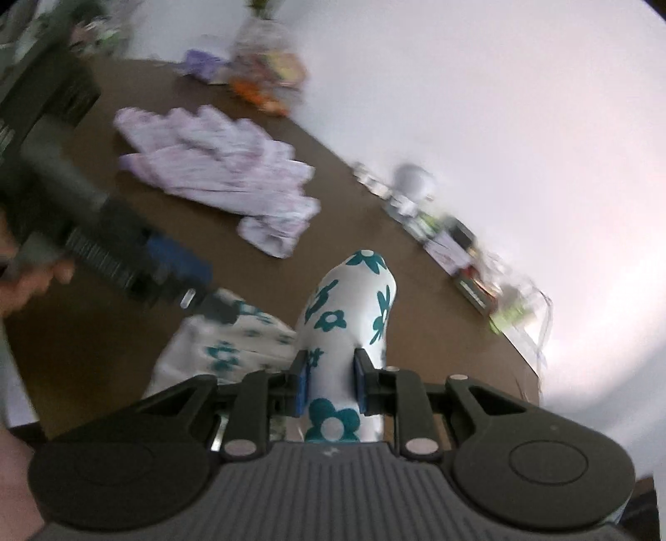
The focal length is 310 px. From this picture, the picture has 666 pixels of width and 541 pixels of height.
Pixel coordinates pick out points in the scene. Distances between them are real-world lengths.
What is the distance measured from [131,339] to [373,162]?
704 mm

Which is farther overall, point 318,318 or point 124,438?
point 318,318

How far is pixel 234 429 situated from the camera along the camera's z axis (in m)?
0.061

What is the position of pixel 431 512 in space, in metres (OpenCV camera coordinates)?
(0.016, 0.038, 0.038)

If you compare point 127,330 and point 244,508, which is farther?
point 127,330

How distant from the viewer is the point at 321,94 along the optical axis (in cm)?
76.1

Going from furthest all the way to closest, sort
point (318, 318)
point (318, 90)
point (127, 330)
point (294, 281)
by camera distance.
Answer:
point (318, 90) > point (294, 281) > point (127, 330) > point (318, 318)

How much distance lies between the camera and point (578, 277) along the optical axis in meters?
0.558

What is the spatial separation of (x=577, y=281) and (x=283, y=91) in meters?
0.896

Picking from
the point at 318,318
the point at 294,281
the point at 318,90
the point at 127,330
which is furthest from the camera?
the point at 318,90

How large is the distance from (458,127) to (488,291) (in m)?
0.391

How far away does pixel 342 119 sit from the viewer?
75.9 cm

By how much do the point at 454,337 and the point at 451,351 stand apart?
4.1 cm

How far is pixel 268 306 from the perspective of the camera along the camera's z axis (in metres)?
0.327

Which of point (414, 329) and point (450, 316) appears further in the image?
point (450, 316)

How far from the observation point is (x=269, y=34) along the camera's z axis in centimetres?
64.0

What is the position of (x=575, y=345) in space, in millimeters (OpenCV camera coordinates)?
(607, 160, 589)

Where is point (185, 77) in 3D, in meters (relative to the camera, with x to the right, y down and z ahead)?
(-0.409, -0.561, 0.639)

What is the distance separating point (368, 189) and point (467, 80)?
0.380m

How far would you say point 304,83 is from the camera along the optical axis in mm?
762

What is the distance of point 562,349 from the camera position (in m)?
0.612

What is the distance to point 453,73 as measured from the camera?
22.68 inches

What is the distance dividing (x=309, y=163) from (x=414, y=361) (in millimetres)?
472
